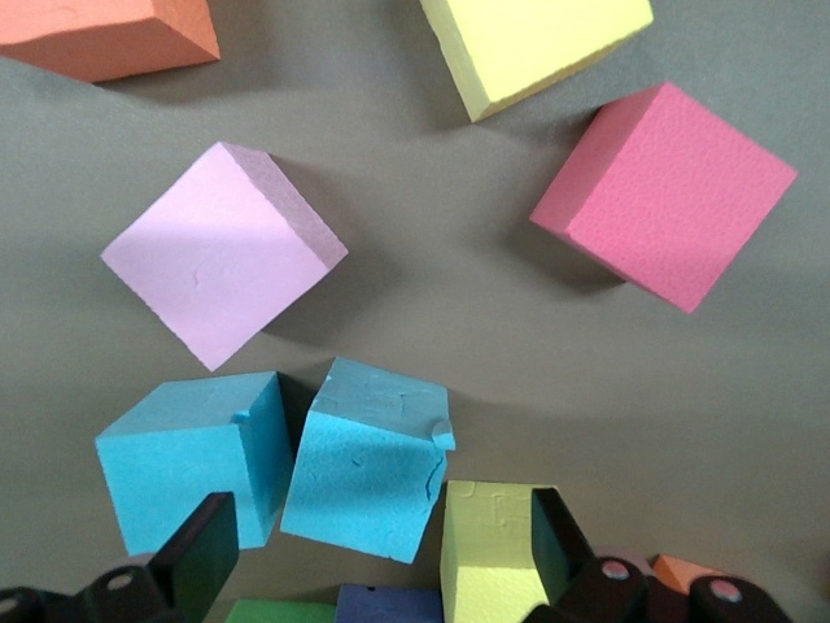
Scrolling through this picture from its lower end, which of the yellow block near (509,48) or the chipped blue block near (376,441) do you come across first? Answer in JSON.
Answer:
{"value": "the chipped blue block"}
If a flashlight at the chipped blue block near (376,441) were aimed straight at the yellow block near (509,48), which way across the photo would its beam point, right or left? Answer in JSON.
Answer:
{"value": "right"}
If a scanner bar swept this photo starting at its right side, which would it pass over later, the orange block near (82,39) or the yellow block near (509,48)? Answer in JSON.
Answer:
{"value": "the orange block"}
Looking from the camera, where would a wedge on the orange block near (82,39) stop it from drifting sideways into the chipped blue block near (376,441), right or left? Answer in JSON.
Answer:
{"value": "right"}
